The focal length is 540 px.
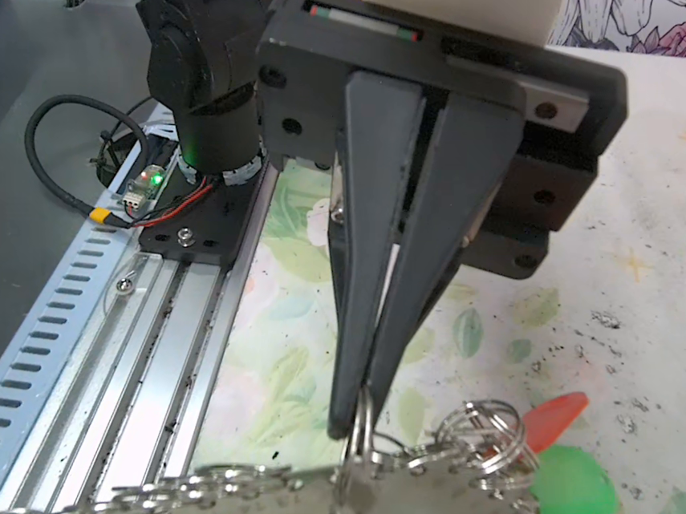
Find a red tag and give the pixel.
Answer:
[562, 410]

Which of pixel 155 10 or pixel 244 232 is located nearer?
pixel 155 10

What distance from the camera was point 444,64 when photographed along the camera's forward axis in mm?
137

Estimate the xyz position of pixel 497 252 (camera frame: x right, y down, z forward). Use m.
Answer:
(0.051, -0.001, 0.178)

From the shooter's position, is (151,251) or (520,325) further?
(151,251)

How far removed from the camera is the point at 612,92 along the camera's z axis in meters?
0.143

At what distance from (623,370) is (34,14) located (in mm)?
675

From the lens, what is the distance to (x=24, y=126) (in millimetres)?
478

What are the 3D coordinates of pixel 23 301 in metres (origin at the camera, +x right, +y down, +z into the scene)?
(-0.210, 0.027, 0.359)

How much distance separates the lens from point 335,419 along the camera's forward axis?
11.9 cm

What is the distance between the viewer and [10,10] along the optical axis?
24.25 inches

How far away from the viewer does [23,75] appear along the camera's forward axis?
1.734ft

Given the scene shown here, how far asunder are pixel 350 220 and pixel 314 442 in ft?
0.667

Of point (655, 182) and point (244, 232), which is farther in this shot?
point (655, 182)

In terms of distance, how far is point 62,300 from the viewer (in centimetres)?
36.0

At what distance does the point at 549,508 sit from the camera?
0.281m

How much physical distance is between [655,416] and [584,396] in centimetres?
4.5

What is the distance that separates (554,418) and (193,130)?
294 millimetres
